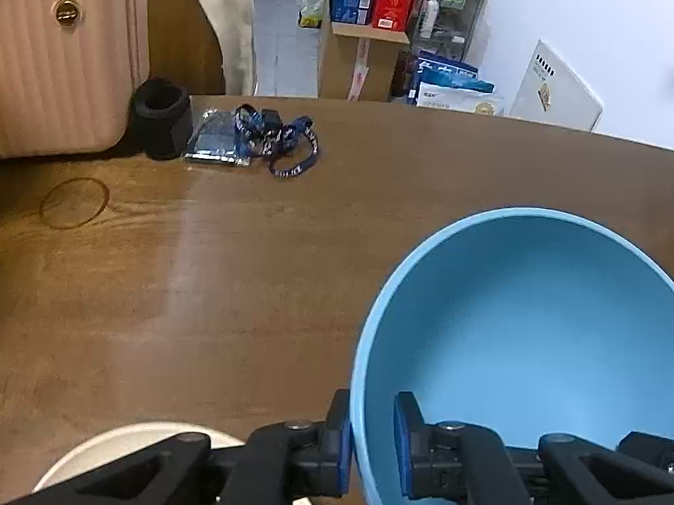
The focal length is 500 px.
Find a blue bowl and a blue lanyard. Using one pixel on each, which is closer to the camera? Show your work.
Blue bowl: pixel (524, 321), depth ≈ 20.8 cm
Blue lanyard: pixel (262, 136), depth ≈ 52.8 cm
Comparison: 20.8 < 52.8
Answer: blue bowl
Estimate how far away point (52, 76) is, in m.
0.379
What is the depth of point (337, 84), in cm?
197.2
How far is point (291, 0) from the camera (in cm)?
282.8
